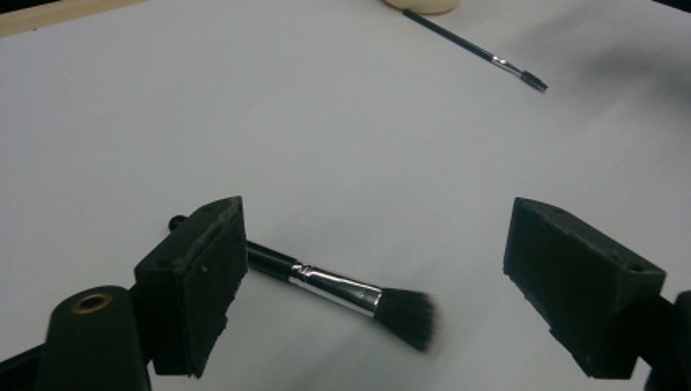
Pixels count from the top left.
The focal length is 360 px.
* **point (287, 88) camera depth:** 29 centimetres
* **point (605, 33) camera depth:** 39 centimetres
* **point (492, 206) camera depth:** 23 centimetres
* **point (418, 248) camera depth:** 21 centimetres
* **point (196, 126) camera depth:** 25 centimetres
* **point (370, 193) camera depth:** 23 centimetres
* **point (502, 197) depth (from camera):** 23 centimetres
